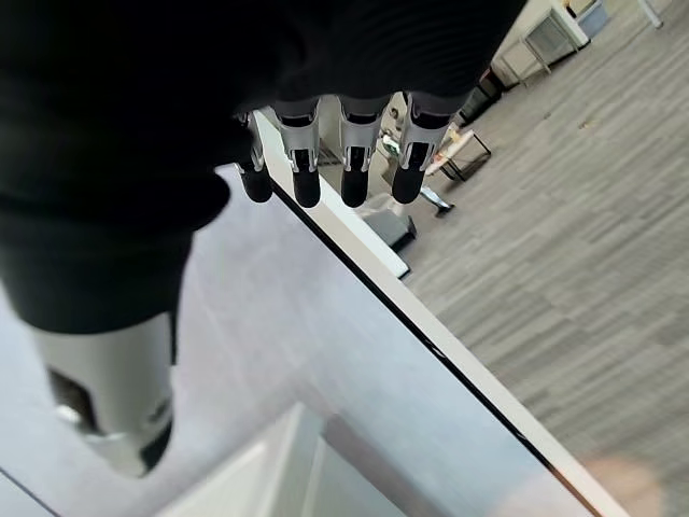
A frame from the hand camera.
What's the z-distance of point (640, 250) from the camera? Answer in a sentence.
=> From the viewpoint of this photo, point (640, 250) is 1201 millimeters away.
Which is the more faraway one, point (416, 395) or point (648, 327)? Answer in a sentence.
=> Of point (416, 395) and point (648, 327), the more distant from the viewpoint is point (648, 327).
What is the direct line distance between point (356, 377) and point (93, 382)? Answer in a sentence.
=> The Euclidean distance from point (356, 377) to point (93, 382) measures 305 millimeters.
